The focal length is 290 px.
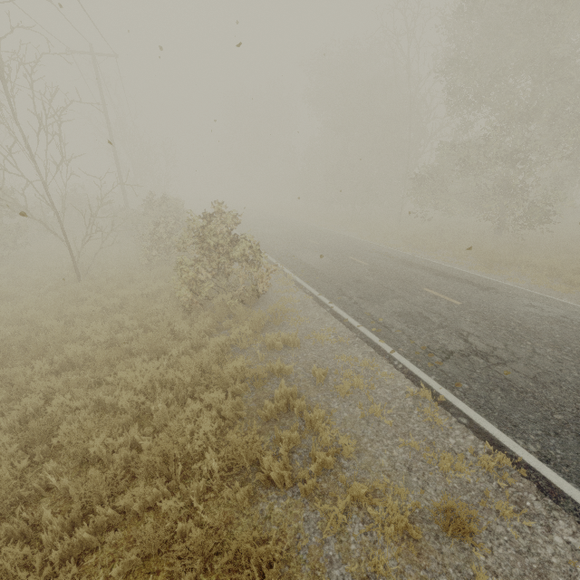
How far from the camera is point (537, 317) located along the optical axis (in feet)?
27.1

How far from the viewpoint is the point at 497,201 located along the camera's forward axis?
16266 millimetres

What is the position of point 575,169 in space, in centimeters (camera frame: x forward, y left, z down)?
(1852, -1826, -767)

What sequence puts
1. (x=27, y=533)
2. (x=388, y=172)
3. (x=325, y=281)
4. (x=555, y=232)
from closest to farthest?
(x=27, y=533), (x=325, y=281), (x=555, y=232), (x=388, y=172)

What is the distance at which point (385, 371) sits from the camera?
6.45m

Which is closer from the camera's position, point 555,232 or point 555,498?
point 555,498

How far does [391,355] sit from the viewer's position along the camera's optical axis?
268 inches

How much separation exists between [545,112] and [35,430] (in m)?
21.3

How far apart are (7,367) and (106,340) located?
1.97 metres

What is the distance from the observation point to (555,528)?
11.6 feet

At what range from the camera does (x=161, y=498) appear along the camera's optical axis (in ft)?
12.6

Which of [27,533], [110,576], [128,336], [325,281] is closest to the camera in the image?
[110,576]

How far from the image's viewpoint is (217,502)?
4.06 m

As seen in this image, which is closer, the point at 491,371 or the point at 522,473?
the point at 522,473

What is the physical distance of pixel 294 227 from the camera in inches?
945

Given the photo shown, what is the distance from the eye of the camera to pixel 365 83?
2645 cm

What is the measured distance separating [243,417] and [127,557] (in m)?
2.40

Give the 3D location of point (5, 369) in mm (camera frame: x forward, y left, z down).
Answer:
(6121, 5997, 1674)

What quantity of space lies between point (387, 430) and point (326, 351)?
2567mm

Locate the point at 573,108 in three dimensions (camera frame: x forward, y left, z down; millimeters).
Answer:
(14008, -13680, -8777)

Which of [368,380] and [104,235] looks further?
[104,235]
